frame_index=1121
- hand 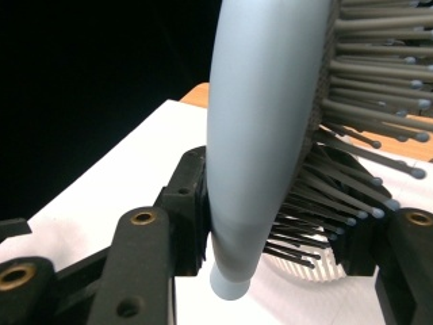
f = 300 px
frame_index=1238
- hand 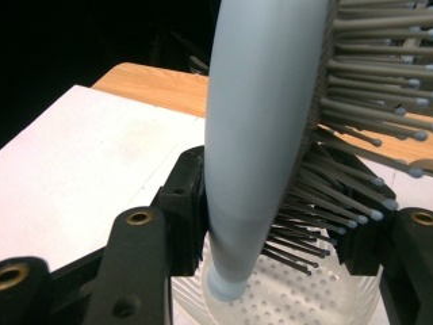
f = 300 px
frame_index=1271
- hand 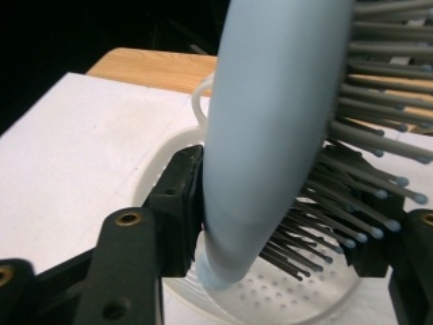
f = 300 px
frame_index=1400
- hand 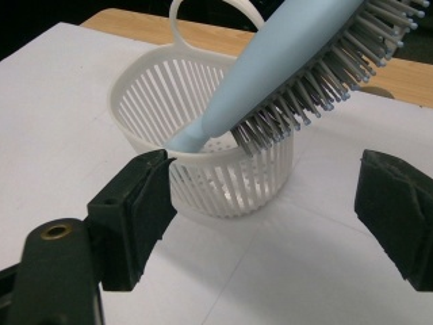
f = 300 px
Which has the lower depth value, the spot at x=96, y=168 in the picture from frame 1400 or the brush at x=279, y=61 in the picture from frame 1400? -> the brush at x=279, y=61 in the picture from frame 1400
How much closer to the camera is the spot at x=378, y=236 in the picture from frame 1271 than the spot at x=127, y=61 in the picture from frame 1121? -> 119.5 centimeters
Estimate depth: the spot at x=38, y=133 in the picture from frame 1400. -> roughly 36.4 centimeters
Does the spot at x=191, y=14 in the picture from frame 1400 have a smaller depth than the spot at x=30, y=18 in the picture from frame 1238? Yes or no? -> no
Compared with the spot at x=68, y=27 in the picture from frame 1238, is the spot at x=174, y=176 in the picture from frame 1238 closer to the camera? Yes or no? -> yes
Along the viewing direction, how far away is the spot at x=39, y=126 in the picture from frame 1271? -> roughly 44.4 centimeters
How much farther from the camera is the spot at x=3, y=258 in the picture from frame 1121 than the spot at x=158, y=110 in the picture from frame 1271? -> 12.6 centimeters
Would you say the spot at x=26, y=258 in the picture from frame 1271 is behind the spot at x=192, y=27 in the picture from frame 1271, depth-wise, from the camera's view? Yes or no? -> no
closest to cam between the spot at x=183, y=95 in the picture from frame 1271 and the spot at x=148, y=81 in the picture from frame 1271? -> the spot at x=183, y=95 in the picture from frame 1271
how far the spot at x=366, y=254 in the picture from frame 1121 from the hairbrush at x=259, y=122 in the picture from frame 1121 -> roughly 5.4 centimeters
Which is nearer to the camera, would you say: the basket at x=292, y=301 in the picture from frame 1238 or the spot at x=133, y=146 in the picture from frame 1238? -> the basket at x=292, y=301 in the picture from frame 1238
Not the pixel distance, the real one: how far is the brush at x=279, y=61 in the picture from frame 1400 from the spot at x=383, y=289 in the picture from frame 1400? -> roughly 16.9 centimeters
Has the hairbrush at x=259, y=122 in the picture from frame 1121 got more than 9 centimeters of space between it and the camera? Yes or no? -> no
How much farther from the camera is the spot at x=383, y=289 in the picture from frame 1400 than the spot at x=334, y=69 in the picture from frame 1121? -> 12.4 centimeters
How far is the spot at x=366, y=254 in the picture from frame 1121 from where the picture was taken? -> roughly 7.9 centimeters
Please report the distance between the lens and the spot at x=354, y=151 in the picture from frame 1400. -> roughly 25.5 centimeters
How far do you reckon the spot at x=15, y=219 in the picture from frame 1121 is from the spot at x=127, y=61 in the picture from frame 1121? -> roughly 100.3 centimeters
